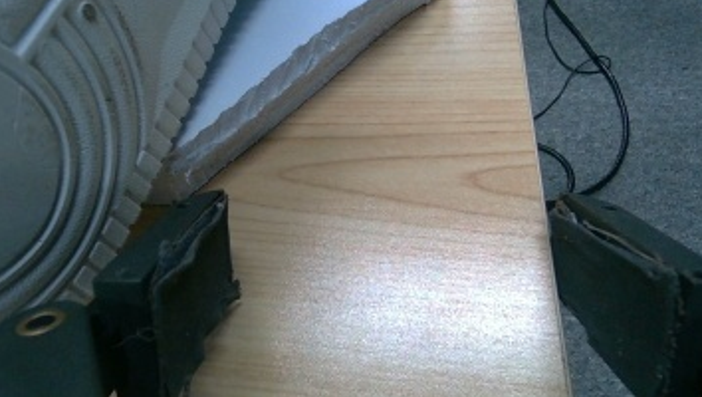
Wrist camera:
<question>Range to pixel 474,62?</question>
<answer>around 135 millimeters</answer>
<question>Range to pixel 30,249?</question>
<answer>around 73 millimeters</answer>
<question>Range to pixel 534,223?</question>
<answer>around 103 millimeters</answer>
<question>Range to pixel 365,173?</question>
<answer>around 117 millimeters</answer>
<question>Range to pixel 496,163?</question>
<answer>around 113 millimeters</answer>
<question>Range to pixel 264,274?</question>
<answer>around 106 millimeters</answer>
